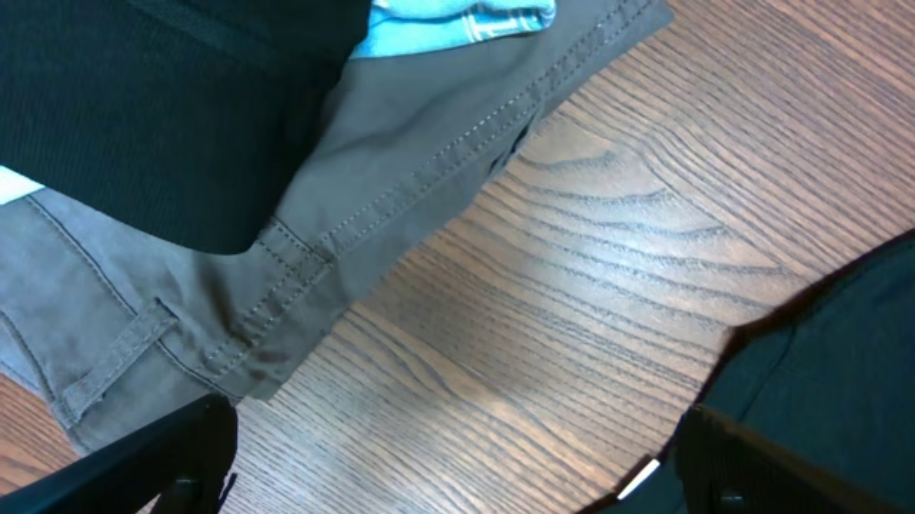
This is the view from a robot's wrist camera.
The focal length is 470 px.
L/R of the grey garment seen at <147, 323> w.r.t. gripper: left
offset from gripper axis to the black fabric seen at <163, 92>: 7.1 cm left, 5.9 cm up
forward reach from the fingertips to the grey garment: 5.4 cm
